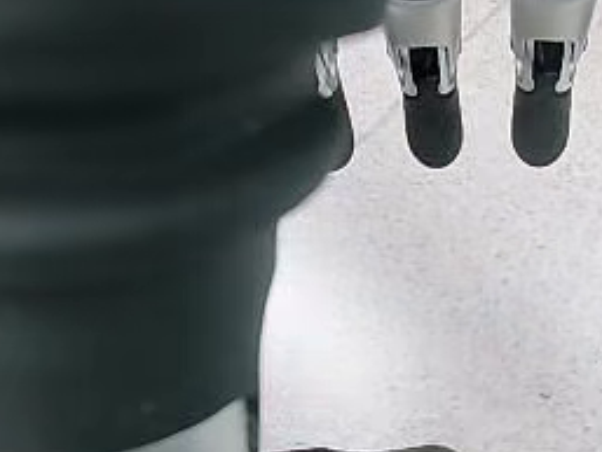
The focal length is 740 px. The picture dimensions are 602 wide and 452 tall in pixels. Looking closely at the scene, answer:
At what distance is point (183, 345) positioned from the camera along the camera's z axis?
0.202 ft

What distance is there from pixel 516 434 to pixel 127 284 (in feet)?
1.662

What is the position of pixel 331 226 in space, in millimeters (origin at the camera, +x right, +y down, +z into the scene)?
(25, 0, 595)

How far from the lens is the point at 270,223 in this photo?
0.064 m

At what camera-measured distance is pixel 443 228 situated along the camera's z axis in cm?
57.4

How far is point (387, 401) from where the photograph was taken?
542 millimetres

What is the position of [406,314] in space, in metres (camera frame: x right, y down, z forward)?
(0.080, 0.068, 0.559)

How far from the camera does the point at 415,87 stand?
0.184m

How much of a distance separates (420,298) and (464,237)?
0.060 m

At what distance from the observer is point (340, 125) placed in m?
0.068

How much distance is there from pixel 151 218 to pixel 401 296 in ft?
1.702

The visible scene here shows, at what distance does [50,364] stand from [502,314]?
0.514 m

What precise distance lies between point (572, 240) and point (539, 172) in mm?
61

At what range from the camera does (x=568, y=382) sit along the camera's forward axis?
1.687 ft

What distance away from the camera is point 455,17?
166mm

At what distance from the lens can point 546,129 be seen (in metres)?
0.195

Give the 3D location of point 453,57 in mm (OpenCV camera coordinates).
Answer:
(36, -39, 176)

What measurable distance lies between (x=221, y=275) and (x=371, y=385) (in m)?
0.504
